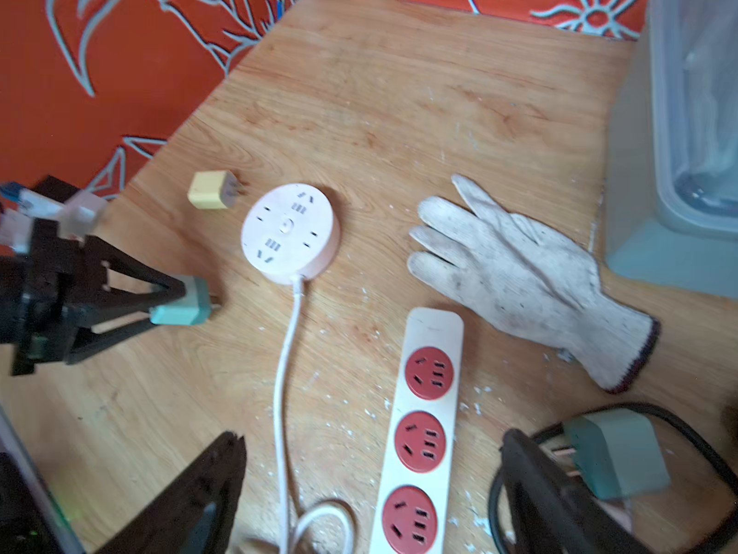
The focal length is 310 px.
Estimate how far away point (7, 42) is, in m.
0.35
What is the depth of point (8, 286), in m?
0.20
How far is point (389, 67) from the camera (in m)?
0.44
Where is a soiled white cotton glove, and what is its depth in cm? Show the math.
Pixel: (521, 278)
Edges: (504, 332), (563, 233)
Size in pixels = √((563 - 504)² + (332 - 233)²) = 115 px
Actual size ≈ 10.0 cm
Depth = focal length · actual size / size in pixels = 310 · 10.0 / 115 = 27.0 cm
